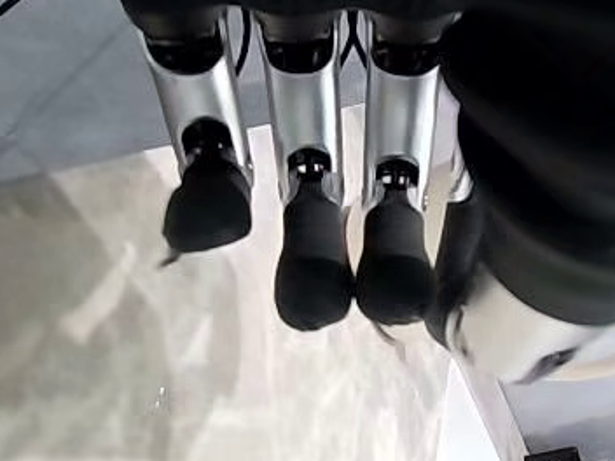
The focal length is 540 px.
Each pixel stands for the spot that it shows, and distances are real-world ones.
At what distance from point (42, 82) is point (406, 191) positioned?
0.138 meters

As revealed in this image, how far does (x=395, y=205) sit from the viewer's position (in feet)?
0.460

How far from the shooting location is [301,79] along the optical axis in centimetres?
13.1

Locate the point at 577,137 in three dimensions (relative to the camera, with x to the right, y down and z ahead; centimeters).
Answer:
(2.9, -1.0, 5.7)

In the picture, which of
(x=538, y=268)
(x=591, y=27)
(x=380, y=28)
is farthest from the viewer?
(x=380, y=28)

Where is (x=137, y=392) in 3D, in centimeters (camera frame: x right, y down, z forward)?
(-3.9, 3.7, 13.0)

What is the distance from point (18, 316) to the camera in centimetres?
12.6

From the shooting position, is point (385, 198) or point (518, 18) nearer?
point (518, 18)

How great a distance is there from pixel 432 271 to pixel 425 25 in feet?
0.176

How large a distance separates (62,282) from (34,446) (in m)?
0.044

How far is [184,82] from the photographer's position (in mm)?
118

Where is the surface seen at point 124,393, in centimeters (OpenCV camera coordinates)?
(-4.0, 3.7, 12.7)

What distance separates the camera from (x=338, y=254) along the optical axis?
0.137m

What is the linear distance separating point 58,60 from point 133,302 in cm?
11.2

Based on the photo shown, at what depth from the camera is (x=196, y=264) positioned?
0.565ft

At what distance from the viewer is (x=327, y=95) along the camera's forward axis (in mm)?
138

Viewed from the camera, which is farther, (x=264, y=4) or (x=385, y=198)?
(x=385, y=198)

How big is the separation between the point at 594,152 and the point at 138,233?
13.7cm

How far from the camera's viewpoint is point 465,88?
66mm

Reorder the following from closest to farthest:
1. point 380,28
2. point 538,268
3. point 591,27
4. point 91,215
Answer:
point 591,27
point 538,268
point 380,28
point 91,215

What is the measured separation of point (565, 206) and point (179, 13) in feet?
0.217

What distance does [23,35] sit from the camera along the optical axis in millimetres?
209
